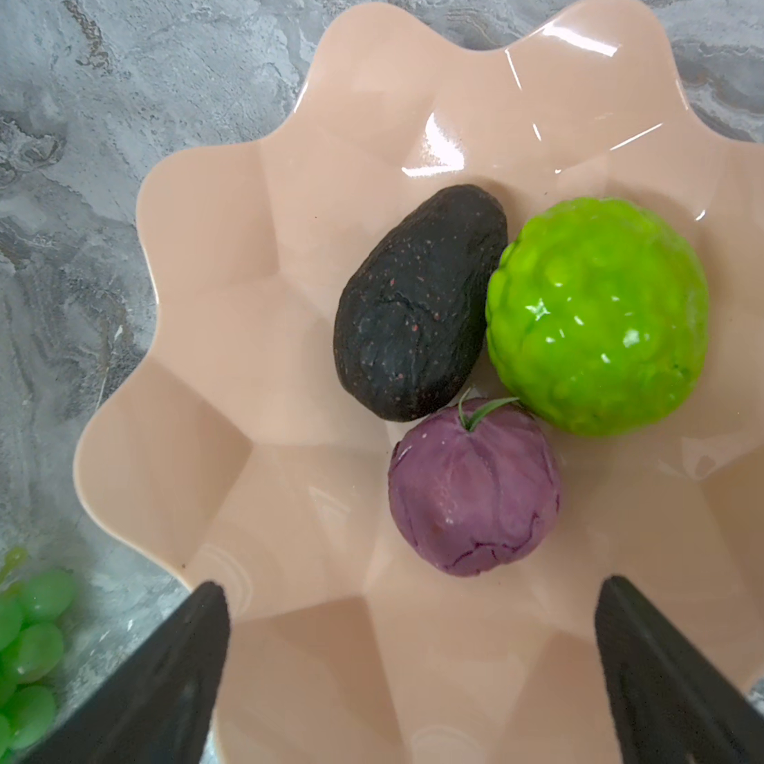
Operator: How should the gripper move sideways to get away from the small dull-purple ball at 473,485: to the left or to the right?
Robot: left
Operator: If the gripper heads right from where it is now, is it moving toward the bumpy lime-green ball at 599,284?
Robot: yep
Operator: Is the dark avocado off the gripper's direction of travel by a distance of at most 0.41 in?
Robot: nope
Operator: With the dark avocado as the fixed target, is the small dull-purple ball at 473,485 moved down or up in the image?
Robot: up
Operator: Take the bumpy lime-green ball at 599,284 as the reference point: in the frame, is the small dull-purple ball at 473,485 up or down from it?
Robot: down
